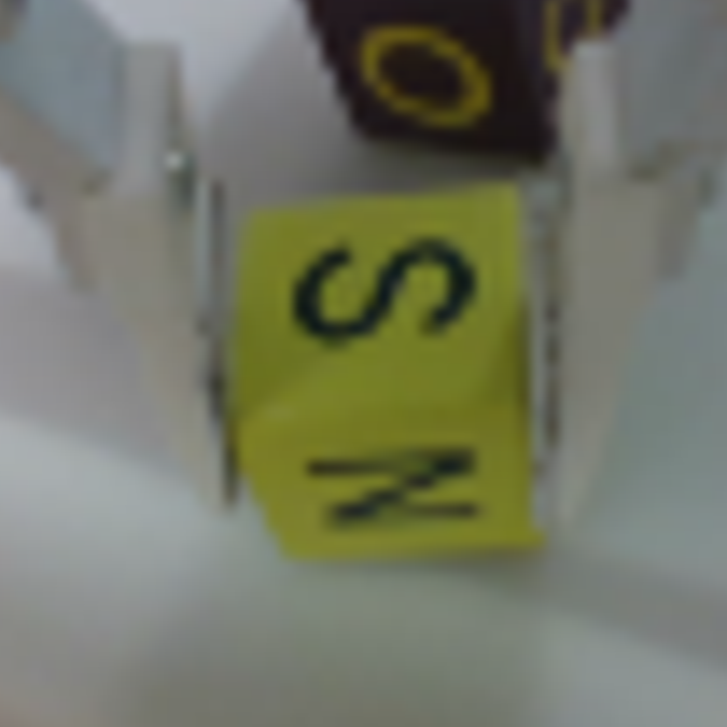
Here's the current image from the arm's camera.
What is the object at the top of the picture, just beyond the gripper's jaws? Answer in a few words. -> A dark block with yellow markings
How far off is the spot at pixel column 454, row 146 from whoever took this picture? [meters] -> 0.201 m from the camera.
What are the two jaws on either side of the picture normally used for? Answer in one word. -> Gripping
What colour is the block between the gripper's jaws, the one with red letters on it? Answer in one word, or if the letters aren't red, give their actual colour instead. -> Black
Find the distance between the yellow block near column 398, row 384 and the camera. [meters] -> Somewhere near 0.157 m.
